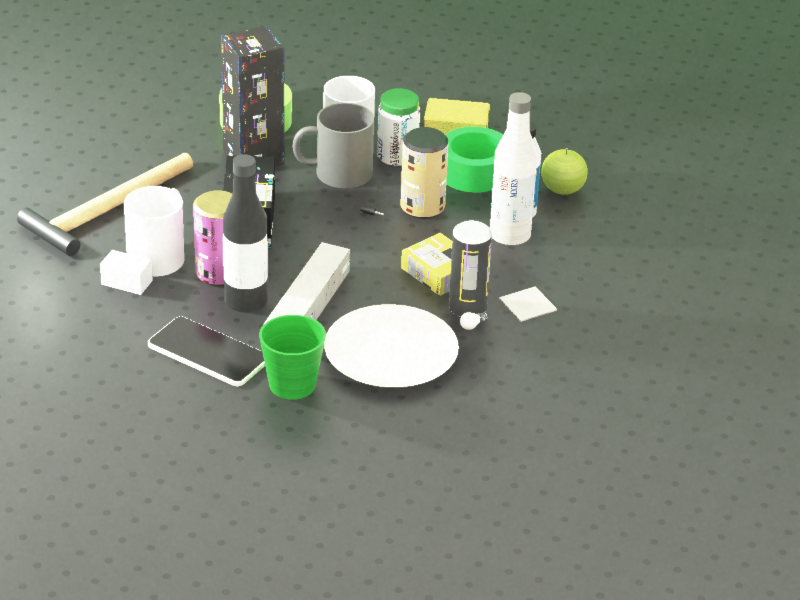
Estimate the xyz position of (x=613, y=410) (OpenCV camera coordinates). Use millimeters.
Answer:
(281, 145, 2893)

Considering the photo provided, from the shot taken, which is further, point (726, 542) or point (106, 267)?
point (106, 267)

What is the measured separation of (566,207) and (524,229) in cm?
11.8

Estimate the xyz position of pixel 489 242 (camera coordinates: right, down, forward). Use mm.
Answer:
(121, -78, 2977)

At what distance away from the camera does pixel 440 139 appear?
318.2 centimetres

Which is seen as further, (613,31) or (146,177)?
(613,31)

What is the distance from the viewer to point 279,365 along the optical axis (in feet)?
9.35

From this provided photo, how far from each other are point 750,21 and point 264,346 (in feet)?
4.23

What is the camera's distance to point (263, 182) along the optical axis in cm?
316.9

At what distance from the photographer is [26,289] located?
3066 mm

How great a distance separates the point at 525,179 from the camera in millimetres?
3122

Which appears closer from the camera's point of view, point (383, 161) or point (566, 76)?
point (383, 161)

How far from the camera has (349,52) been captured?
142.11 inches

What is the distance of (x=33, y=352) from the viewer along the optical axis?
295.4 centimetres

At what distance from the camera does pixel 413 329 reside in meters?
3.01

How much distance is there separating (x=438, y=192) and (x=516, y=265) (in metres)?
0.17

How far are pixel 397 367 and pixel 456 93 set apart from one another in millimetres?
716
